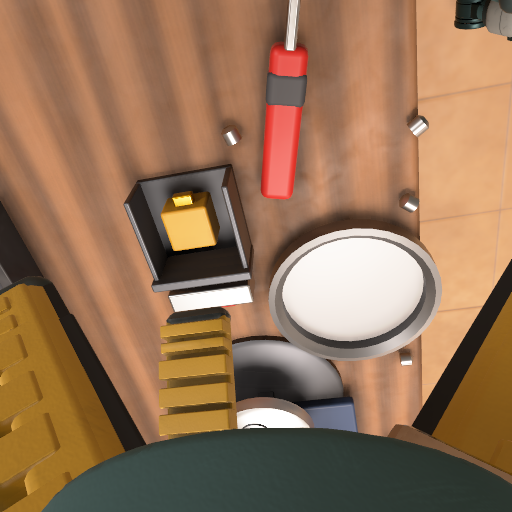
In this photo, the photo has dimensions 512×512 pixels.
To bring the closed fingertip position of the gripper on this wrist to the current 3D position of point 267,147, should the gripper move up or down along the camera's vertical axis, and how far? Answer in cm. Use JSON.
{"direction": "up", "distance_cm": 10.7}

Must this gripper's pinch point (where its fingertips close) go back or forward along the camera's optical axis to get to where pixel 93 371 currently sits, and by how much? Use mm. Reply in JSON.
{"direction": "back", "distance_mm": 32}

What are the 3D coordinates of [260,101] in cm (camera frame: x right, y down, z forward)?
(0.4, -14.1, 42.7)

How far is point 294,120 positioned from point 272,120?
19 mm

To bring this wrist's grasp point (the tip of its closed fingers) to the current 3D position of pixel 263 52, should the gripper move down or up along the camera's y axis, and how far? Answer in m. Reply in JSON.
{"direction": "up", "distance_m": 0.183}

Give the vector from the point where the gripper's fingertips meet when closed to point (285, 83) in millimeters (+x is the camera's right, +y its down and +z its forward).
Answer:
(17, -152, 273)

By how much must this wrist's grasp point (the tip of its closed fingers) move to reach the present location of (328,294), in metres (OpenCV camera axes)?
(0.076, 0.036, 0.426)

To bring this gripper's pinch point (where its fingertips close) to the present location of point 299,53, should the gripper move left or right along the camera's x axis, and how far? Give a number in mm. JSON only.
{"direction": "right", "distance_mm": 27}

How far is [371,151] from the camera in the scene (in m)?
0.45

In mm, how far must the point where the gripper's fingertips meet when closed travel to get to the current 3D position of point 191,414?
132

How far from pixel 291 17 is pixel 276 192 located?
151mm

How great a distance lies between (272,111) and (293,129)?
2.4cm

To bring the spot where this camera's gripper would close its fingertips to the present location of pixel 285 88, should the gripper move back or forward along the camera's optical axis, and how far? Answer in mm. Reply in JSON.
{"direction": "forward", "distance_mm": 276}

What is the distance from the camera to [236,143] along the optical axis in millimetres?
451

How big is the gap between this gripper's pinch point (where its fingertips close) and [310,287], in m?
0.42

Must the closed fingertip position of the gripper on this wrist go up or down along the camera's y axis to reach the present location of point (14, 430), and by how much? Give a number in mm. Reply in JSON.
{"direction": "down", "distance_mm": 19}

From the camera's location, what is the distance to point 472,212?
128.2cm

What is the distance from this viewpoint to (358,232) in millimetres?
471

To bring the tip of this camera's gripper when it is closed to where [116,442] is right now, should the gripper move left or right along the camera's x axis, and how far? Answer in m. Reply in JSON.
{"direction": "left", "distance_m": 0.029}

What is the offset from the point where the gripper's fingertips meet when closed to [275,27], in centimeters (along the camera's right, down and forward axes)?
(0.8, -19.9, 27.4)
